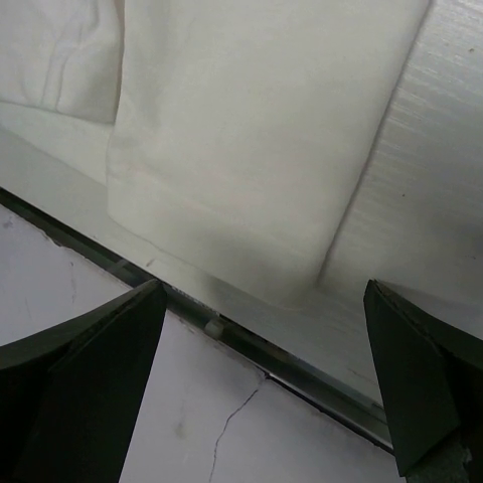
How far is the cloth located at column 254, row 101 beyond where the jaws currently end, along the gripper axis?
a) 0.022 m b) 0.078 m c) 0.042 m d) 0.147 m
c) 0.042 m
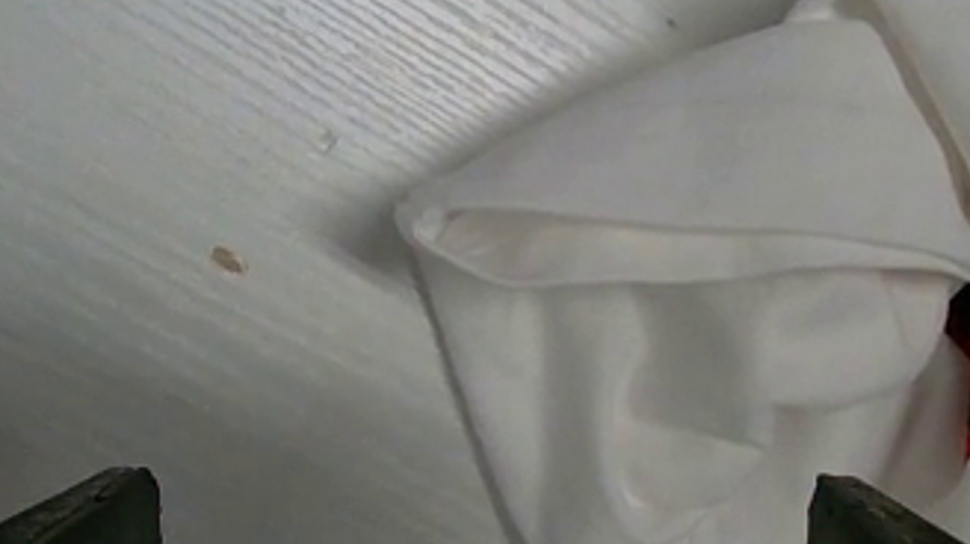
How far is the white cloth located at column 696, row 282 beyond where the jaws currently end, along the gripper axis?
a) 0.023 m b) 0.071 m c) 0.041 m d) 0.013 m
b) 0.071 m
